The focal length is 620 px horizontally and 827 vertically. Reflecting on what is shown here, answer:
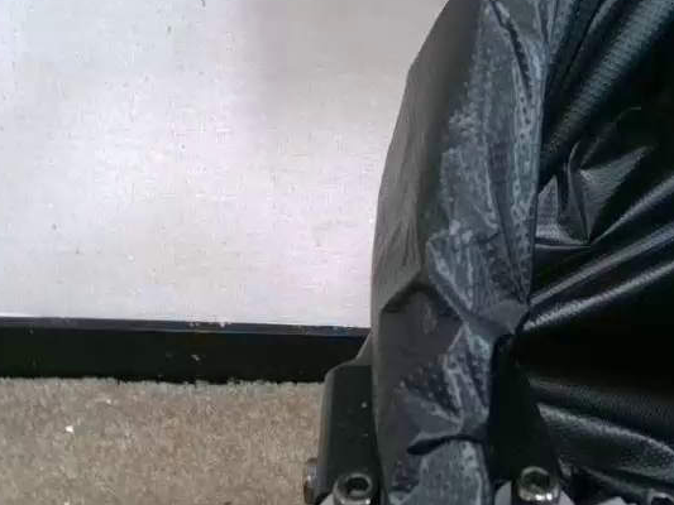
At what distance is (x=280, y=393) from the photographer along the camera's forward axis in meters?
0.61

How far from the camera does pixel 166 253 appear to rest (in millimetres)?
549

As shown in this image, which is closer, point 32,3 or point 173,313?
point 32,3

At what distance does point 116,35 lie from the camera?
1.525 ft

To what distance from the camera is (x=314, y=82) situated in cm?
49.4

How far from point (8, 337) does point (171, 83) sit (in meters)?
0.24

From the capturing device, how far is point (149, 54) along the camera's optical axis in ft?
1.55

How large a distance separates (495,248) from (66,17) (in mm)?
427

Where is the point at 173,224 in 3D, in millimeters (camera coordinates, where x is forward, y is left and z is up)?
(537, 139, 17)

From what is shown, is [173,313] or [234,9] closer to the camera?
[234,9]

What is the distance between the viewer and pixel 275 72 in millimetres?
488

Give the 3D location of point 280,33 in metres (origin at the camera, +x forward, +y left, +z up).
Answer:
(0.475, 0.042, 0.123)

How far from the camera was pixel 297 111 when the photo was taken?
1.651 ft

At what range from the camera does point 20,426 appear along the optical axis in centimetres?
54.6

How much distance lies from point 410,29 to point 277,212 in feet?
0.53

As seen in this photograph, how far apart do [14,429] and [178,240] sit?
7.48 inches
